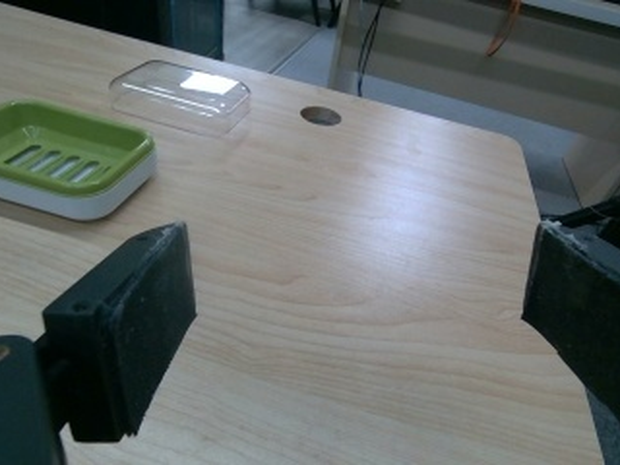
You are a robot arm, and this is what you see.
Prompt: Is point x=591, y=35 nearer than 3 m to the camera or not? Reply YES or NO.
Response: YES

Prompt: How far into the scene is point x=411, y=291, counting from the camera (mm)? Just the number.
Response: 300

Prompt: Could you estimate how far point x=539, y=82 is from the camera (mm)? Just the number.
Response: 1313

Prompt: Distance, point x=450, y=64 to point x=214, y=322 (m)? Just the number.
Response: 1.367

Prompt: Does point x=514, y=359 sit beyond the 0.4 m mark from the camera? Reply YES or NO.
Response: NO

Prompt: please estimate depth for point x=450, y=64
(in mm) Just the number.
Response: 1365

